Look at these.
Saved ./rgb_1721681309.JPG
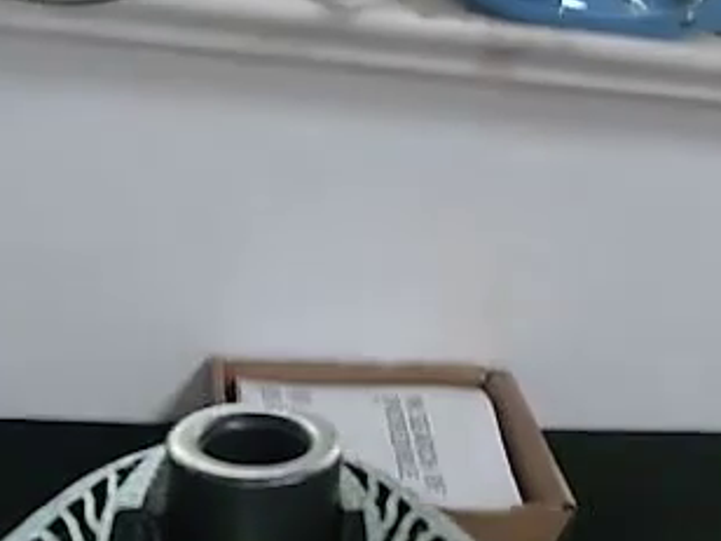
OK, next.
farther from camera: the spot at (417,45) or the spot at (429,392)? The spot at (429,392)
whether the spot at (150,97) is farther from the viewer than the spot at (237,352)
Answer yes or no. No
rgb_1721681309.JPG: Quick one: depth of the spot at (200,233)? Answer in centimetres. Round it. Roughly 56 cm
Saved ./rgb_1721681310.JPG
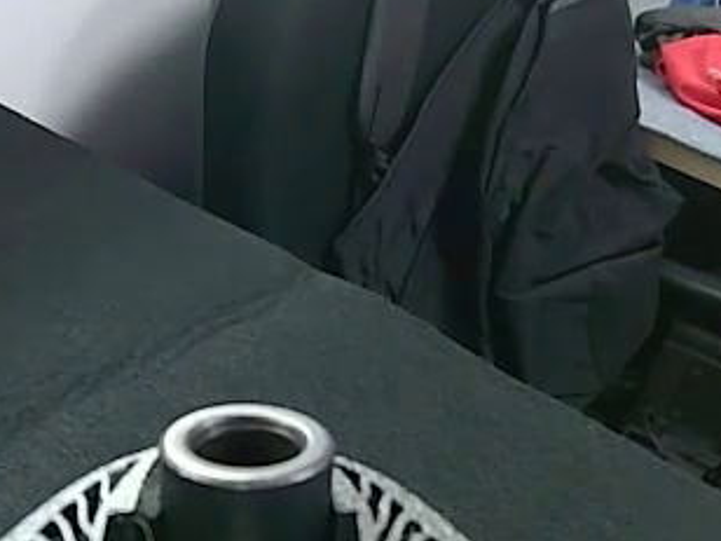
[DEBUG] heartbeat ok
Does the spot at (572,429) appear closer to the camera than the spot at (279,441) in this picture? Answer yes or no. No
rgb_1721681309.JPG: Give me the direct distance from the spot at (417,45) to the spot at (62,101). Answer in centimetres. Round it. Roughly 17 cm
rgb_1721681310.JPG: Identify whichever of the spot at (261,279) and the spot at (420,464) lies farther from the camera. The spot at (261,279)
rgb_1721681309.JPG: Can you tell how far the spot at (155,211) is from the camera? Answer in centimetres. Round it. Roughly 54 cm
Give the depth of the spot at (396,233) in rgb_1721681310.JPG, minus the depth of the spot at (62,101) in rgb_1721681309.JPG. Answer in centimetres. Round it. 30 cm
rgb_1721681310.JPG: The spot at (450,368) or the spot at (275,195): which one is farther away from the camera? The spot at (275,195)
